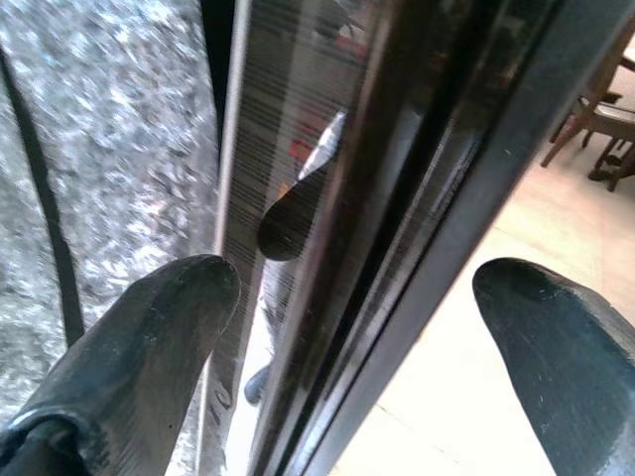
<question>If you measured from the camera, how much farther would the spot at (190, 206) be than the spot at (203, 296)?</question>
<answer>2.8 centimeters</answer>
<question>Estimate the distance between the camera and the spot at (537, 277).</question>
<answer>8.0 centimeters</answer>
<question>distance from camera to the spot at (557, 348)?</question>
<answer>7.0 centimeters</answer>
<question>Estimate depth: the spot at (272, 152).</question>
<answer>10.2 centimeters</answer>
<question>4 centimeters: is the spot at (435, 171) farther than that from the camera? (yes/no)</question>
<answer>yes</answer>
<question>Judging from the image, how far is the spot at (272, 152) from the spot at (435, 171)?</question>
<answer>4.1 centimeters</answer>
<question>I need to know: is the spot at (224, 297) over 20 centimeters from the camera? (yes/no)</question>
<answer>no</answer>
<question>Report the point-to-point distance between the spot at (224, 297) and the spot at (203, 296).</question>
<answer>1.4 centimeters</answer>
